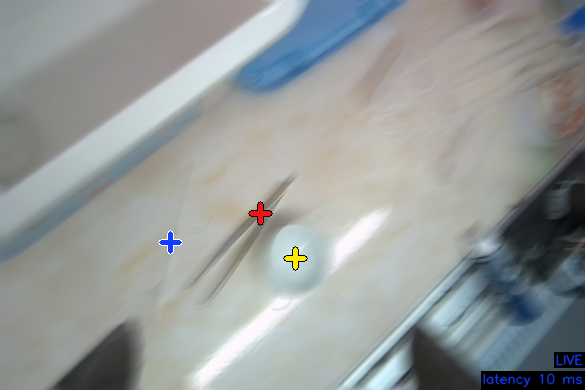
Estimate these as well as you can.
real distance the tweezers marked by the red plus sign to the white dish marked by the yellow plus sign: 5.6 cm.
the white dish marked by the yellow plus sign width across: 6.6 cm.
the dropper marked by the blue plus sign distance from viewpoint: 28.8 cm.
